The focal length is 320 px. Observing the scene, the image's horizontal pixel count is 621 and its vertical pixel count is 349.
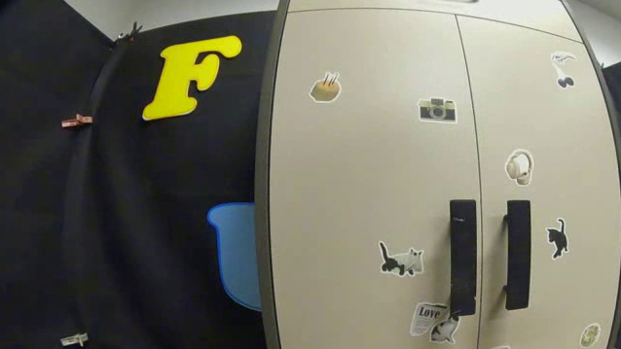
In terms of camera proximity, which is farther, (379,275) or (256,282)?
(256,282)

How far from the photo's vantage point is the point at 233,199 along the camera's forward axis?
785 mm

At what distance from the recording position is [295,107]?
0.39 m

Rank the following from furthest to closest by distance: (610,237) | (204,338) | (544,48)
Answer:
1. (204,338)
2. (544,48)
3. (610,237)

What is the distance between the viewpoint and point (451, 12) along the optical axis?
1.311 feet

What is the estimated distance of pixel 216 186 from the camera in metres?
0.80

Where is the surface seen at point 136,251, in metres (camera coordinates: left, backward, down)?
(0.512, -0.775, 0.215)

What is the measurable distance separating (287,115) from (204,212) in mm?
504

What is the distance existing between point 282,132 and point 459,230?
0.25 metres

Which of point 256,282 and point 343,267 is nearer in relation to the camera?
point 343,267

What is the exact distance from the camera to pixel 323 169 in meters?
0.37

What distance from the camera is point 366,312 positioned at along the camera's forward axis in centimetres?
33.1

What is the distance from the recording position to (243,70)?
858 millimetres

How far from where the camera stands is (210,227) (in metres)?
0.78

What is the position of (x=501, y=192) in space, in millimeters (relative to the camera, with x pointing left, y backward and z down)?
(-233, -330, 18)

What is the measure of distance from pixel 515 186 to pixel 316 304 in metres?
0.30

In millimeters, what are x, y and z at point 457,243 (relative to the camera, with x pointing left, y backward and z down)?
(-157, -298, 81)

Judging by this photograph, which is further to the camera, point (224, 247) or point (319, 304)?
point (224, 247)

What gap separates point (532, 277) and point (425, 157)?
22.7cm

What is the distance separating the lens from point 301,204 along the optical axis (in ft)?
1.20

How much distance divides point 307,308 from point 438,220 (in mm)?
200

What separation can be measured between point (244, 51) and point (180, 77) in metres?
0.21

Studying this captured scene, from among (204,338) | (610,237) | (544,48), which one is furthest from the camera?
(204,338)
